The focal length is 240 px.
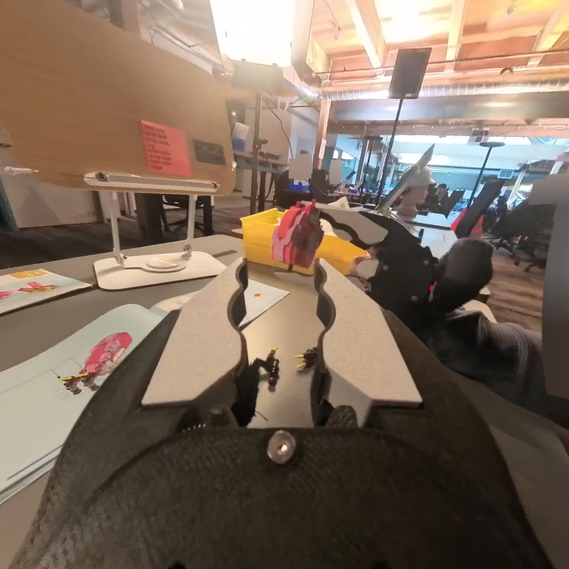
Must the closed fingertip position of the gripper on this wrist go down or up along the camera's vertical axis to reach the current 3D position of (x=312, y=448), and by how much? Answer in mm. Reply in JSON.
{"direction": "down", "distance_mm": 49}

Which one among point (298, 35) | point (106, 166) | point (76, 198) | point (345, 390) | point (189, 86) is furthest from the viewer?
point (76, 198)

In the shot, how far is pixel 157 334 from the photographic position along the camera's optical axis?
0.082 m

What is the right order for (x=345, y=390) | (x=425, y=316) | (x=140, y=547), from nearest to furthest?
(x=140, y=547) < (x=345, y=390) < (x=425, y=316)

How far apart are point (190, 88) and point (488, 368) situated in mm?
639

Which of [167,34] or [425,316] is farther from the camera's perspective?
[167,34]

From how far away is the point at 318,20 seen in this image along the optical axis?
13.132ft

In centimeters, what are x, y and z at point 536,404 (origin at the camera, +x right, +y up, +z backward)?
(25.8, -12.3, -24.4)

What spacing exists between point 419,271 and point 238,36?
88.9cm

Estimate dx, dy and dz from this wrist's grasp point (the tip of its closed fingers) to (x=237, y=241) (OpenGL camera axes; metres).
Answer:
(-0.148, 0.121, -0.602)

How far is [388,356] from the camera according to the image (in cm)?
7.5

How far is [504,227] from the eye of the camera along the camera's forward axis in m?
4.077

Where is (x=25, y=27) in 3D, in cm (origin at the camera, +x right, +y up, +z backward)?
(-31.6, 31.3, -29.1)

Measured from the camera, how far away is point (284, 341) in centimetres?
30.8

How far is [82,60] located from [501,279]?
4.112m

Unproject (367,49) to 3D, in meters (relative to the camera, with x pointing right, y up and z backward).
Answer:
(1.436, 4.052, -4.124)

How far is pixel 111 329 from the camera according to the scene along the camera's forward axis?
263mm

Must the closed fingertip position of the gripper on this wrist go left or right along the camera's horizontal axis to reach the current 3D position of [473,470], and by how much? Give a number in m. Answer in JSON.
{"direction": "right", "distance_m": 0.039}

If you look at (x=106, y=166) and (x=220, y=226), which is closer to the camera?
(x=106, y=166)

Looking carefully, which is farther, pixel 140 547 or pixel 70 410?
pixel 70 410

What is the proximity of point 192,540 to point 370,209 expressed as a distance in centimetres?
231.3

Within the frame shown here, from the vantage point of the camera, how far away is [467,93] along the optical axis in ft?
14.030

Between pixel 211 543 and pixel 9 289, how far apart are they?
19.14 inches

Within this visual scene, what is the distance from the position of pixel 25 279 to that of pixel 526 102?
683.7 cm

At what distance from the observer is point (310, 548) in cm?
3.8

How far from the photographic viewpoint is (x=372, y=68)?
457.6 cm

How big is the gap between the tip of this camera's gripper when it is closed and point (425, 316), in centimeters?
19.9
